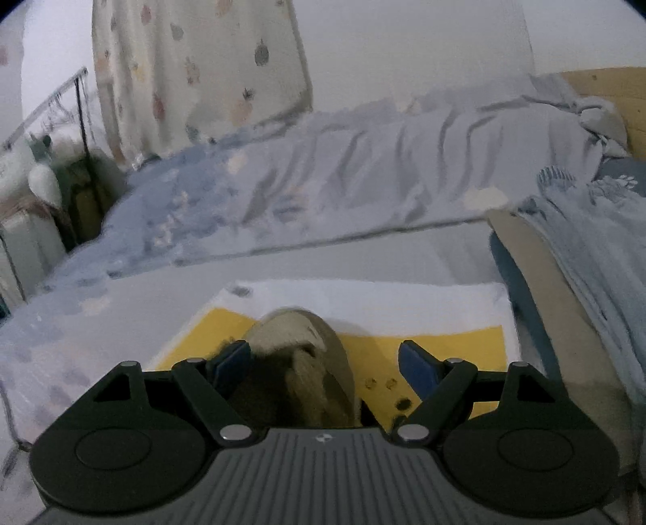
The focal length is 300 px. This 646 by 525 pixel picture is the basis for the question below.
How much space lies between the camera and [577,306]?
19.2 cm

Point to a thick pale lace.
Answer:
(303, 372)

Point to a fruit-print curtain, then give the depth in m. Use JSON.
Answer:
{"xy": [194, 73], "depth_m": 1.101}

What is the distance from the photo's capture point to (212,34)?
1.006m

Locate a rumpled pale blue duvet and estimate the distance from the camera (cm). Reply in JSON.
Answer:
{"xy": [323, 182], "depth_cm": 74.0}

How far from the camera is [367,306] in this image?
325mm

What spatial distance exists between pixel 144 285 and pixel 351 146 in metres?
0.621

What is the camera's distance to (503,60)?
0.913 metres

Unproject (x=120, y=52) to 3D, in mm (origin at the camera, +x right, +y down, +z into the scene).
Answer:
(-1112, -1211, 1023)

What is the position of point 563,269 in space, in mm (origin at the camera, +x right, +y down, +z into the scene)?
(230, -4, 223)

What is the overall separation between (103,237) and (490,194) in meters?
1.257

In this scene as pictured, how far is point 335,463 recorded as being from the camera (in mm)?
47

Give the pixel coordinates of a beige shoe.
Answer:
(299, 335)

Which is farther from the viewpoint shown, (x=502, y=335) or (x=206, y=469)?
(x=502, y=335)

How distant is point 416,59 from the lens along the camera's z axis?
39.36 inches

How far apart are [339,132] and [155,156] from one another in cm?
101.8

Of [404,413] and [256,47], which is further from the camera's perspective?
[256,47]

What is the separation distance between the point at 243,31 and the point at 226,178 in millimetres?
821

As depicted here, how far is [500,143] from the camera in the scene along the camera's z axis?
0.610m

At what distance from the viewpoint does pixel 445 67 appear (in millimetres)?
992

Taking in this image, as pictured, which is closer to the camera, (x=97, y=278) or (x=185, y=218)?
(x=97, y=278)

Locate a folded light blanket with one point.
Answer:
(598,250)
